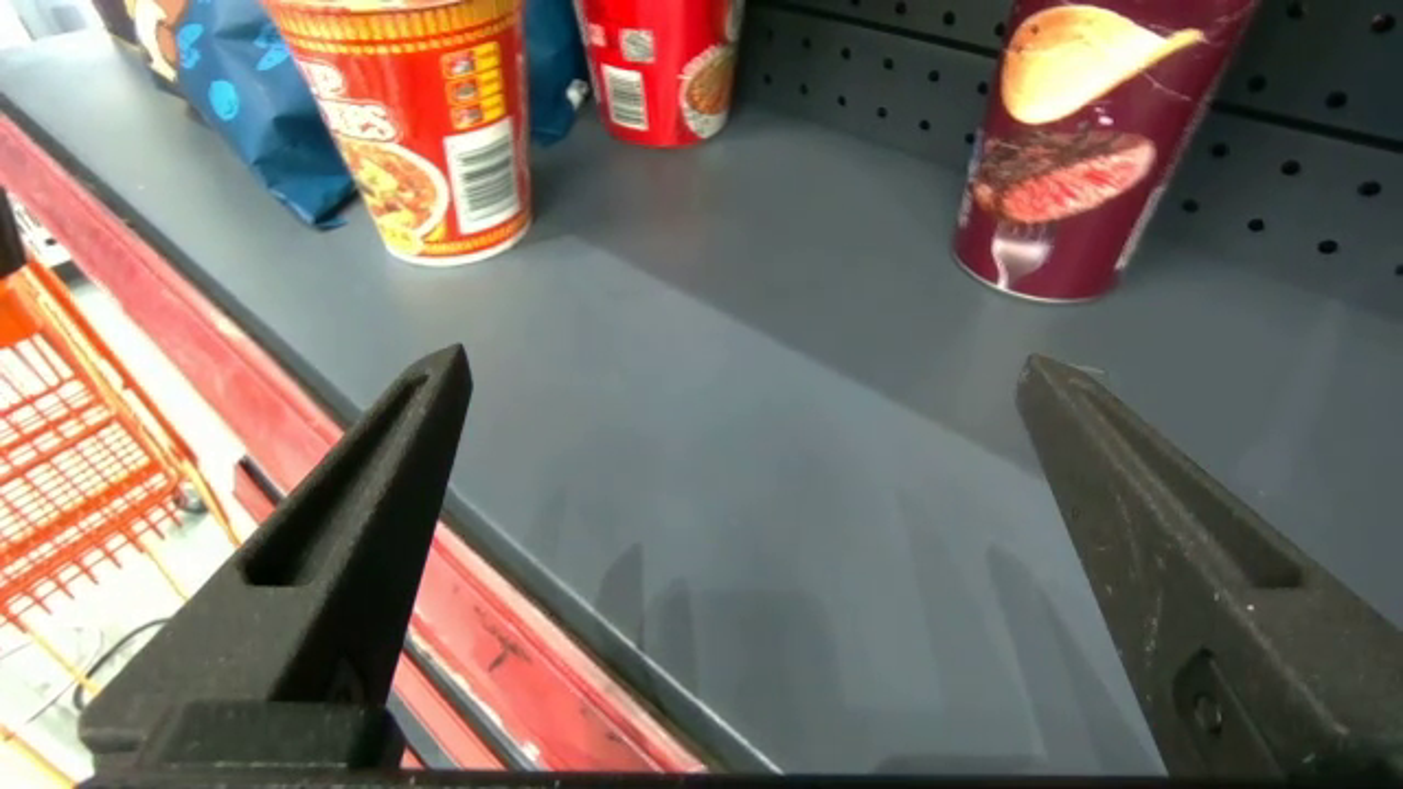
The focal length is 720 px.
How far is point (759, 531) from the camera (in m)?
0.210
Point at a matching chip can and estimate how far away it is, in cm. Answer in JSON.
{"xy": [1084, 143], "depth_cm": 23.7}
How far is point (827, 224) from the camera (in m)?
0.313
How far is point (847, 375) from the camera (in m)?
0.252
